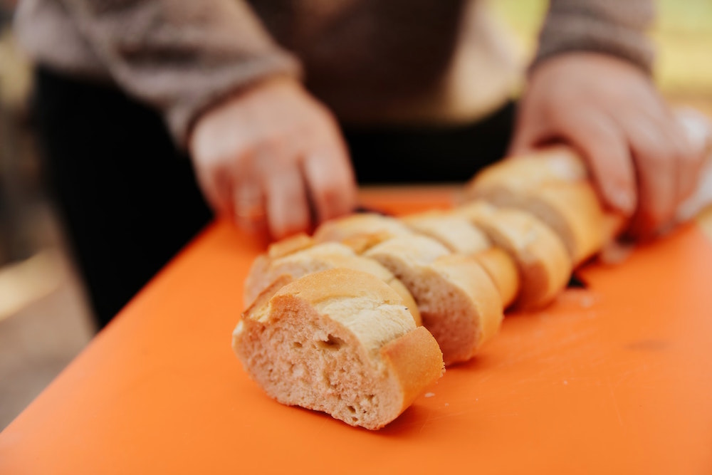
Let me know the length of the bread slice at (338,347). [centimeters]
8.0 centimetres or so.

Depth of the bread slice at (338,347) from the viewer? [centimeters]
Looks like 36.0 centimetres.

